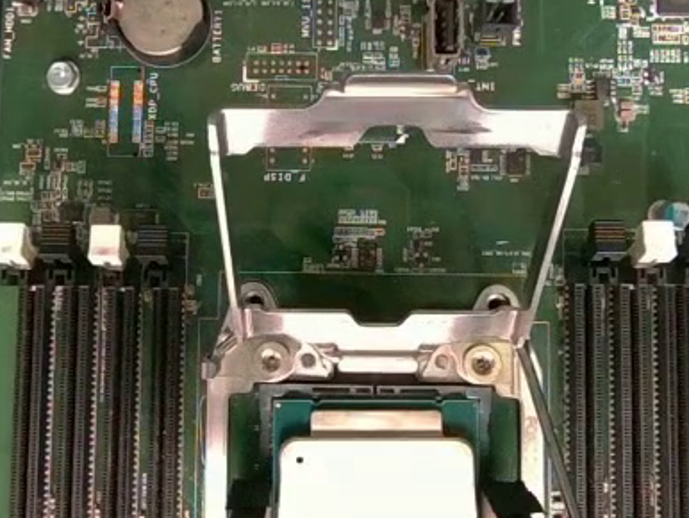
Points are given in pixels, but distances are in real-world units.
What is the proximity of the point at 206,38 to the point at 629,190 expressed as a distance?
10.5 centimetres

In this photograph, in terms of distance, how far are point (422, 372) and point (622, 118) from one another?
0.246 feet

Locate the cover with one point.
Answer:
(398, 111)

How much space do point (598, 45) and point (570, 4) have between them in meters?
0.012

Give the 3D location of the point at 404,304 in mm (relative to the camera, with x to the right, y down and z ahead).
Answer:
(14, 10, 163)

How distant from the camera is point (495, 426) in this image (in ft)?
0.532

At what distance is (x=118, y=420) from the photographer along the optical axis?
0.160 metres

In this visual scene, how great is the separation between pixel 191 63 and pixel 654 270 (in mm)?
115

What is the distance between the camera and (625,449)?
0.527 ft

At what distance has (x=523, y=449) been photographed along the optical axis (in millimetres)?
162

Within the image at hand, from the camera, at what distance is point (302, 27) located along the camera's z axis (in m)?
0.163

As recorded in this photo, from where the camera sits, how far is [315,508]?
0.150 metres

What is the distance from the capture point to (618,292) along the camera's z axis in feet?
0.520

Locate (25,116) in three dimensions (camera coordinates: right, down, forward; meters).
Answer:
(-0.076, -0.034, 0.163)

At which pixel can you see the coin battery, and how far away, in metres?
(161, 15), 0.157 metres

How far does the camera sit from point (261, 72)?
163mm
